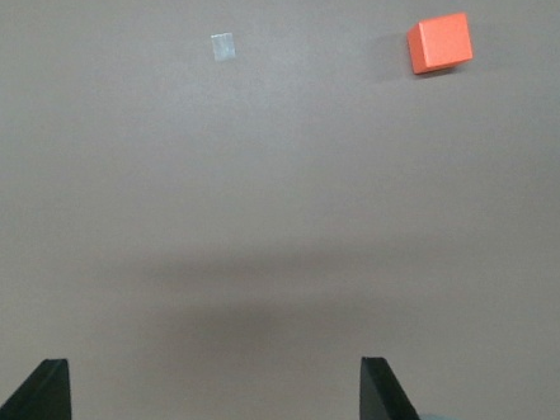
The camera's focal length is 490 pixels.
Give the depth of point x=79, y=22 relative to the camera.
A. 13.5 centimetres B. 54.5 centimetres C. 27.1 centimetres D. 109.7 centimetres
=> B.
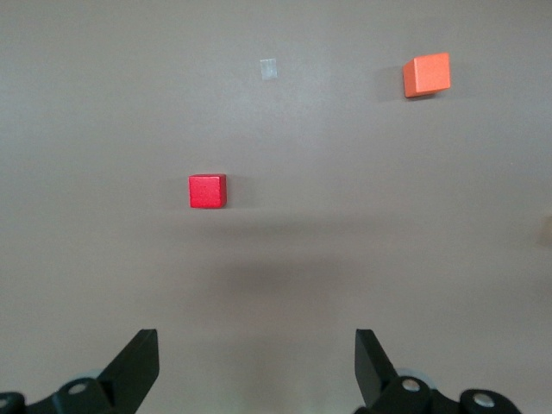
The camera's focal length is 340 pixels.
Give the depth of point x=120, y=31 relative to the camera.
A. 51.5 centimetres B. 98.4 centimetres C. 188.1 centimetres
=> A.
